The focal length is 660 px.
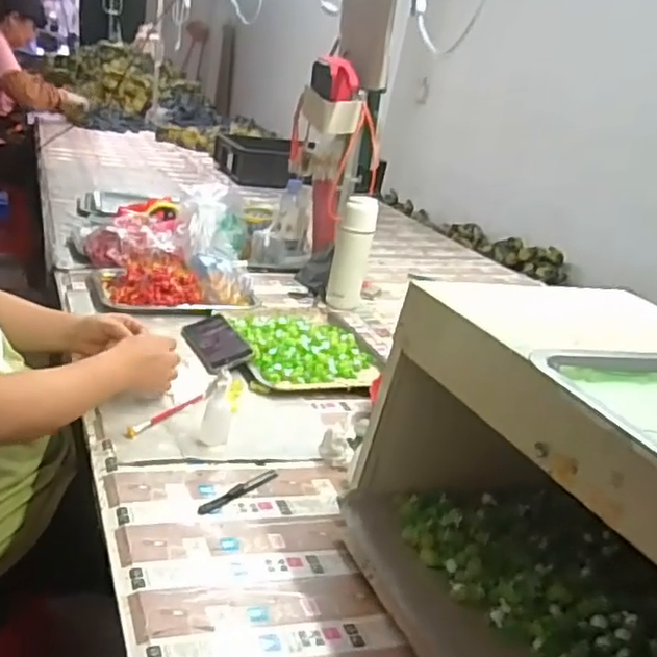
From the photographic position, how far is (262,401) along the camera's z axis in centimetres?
97.5

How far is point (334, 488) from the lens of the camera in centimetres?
81.1

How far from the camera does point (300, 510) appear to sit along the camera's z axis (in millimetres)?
753

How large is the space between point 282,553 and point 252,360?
0.416 metres

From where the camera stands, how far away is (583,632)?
2.093 feet

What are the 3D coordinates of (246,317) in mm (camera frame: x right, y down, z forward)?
(-154, -15, 1196)

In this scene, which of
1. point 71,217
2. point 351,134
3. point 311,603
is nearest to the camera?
point 311,603

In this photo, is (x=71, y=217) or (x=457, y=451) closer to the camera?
(x=457, y=451)

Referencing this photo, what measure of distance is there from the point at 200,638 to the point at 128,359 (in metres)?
0.419

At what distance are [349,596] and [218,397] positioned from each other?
0.304 meters

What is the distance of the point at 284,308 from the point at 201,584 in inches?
28.83

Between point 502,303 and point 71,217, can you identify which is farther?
point 71,217

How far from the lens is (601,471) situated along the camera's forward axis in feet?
1.643

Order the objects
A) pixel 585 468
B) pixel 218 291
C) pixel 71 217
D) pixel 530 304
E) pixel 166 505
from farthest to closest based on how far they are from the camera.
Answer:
pixel 71 217 → pixel 218 291 → pixel 530 304 → pixel 166 505 → pixel 585 468

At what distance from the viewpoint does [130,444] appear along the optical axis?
0.786m

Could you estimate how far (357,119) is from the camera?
1.371m

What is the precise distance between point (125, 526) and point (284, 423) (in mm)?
321

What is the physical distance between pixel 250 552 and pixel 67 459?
1.242 ft

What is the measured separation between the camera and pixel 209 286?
123.9 cm

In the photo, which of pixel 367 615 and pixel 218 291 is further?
pixel 218 291

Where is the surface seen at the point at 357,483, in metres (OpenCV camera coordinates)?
(0.032, 0.190, 0.794)

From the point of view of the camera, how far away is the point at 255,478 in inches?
31.08

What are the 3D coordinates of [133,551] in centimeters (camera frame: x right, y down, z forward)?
(-19.7, 22.6, 62.3)
